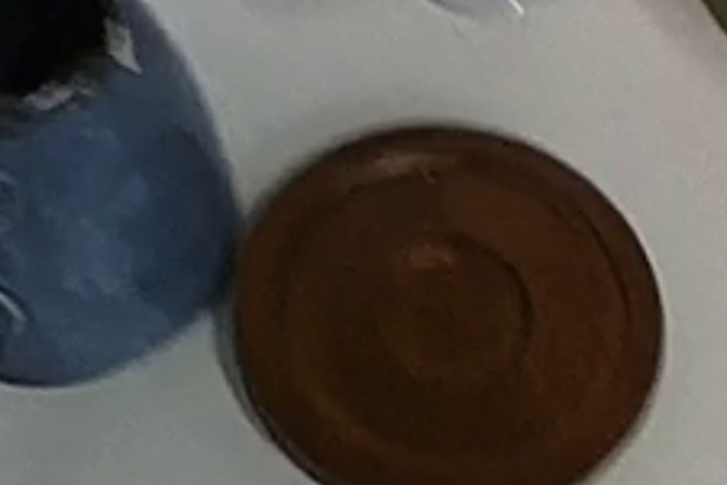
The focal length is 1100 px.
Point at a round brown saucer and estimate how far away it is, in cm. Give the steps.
Pixel: (444, 324)
Endpoints: (231, 326), (663, 326)
Apparent span = 663 - 231 = 432 px
Physical span ~ 11.0 cm
Depth = focal length * physical span / apparent span = 1100 * 11.0 / 432 = 28.0 cm
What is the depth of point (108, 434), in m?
0.265
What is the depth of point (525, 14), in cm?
32.8
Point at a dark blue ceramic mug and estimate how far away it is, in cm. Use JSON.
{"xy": [33, 156], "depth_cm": 21.3}
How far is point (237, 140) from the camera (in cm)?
30.5
